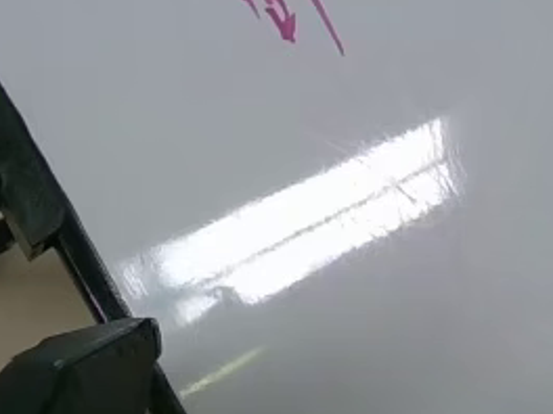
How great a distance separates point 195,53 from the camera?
17.2cm

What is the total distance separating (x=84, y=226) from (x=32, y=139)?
1.8 cm

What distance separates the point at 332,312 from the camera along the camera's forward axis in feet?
0.534

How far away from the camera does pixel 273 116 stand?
0.173m

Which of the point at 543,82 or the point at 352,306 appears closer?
the point at 352,306

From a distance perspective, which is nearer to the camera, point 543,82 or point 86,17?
point 86,17

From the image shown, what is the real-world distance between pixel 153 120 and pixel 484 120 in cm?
7.6

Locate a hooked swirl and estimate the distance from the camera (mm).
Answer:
(275,1), 182 mm

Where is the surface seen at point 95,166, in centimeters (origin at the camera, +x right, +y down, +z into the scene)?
(-3.3, -0.7, 15.7)

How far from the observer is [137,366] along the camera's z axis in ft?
0.332

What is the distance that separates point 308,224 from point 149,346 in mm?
65

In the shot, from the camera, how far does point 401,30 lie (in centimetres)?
19.1

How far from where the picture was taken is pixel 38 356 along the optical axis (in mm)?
82

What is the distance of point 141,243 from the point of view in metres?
0.155

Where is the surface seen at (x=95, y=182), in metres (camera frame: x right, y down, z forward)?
(-0.033, -0.004, 0.156)

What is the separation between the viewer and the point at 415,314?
0.553 ft

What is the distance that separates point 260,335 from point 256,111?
46 mm
